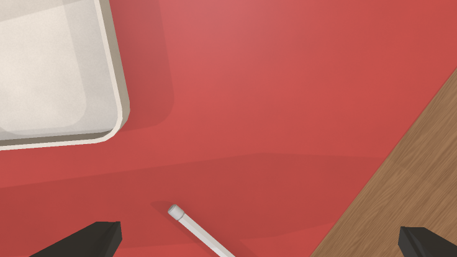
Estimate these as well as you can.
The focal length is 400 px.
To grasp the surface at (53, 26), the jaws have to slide left.
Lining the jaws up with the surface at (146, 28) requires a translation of seven centimetres left and five centimetres up.
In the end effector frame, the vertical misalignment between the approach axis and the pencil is ten centimetres down.
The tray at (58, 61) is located nineteen centimetres from the end effector's fingertips.
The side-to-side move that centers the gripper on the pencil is four centimetres left.
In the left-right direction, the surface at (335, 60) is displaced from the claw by five centimetres right.
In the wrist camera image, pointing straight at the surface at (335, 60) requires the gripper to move up.
